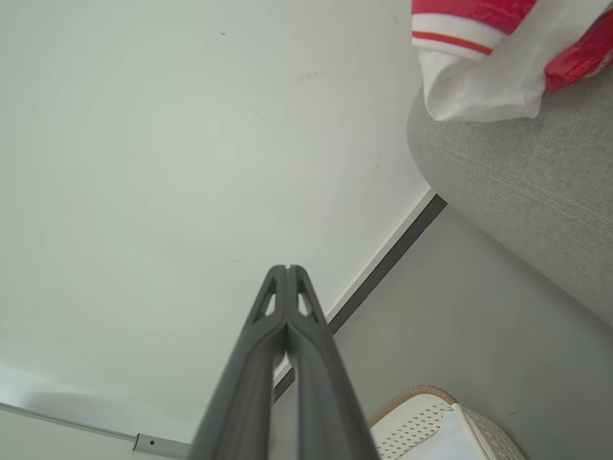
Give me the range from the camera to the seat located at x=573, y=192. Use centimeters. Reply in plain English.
The seat located at x=573, y=192 is at a depth of 20.0 centimeters.

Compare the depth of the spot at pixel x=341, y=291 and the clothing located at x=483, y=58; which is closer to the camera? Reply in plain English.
Of the spot at pixel x=341, y=291 and the clothing located at x=483, y=58, the camera is closer to the clothing located at x=483, y=58.

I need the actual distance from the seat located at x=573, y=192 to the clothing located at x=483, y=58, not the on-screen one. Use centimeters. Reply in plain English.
The 3D distance between the seat located at x=573, y=192 and the clothing located at x=483, y=58 comes to 10.0 centimeters.

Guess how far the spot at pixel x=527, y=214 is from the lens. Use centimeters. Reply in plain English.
The camera is separated from the spot at pixel x=527, y=214 by 24.2 centimeters.

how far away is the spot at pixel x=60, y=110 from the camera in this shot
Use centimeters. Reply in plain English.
The photo places the spot at pixel x=60, y=110 at a depth of 55.5 centimeters.

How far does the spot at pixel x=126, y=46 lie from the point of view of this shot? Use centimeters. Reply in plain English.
Relative to the camera, the spot at pixel x=126, y=46 sits at a depth of 53.2 centimeters.

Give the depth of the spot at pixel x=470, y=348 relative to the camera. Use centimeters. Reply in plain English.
Relative to the camera, the spot at pixel x=470, y=348 sits at a depth of 55.2 centimeters.

